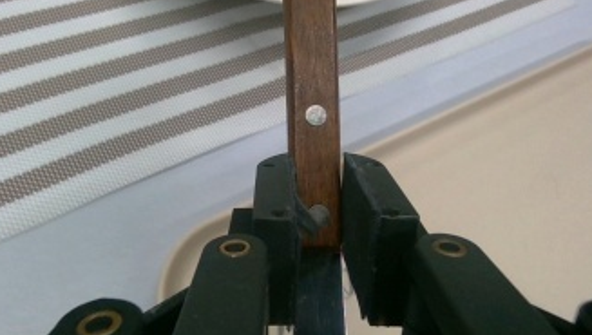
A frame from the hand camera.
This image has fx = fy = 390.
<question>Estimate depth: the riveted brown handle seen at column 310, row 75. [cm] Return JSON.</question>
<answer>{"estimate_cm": 9.9}</answer>
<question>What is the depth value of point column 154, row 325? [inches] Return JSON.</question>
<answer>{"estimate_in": 2.5}</answer>
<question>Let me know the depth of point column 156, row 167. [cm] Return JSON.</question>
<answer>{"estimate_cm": 18.4}</answer>
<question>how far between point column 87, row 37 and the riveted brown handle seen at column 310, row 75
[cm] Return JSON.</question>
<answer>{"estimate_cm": 16.4}</answer>
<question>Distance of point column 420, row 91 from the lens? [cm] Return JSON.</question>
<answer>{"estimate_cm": 24.7}</answer>
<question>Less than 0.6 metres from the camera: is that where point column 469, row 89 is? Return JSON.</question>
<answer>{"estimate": true}</answer>
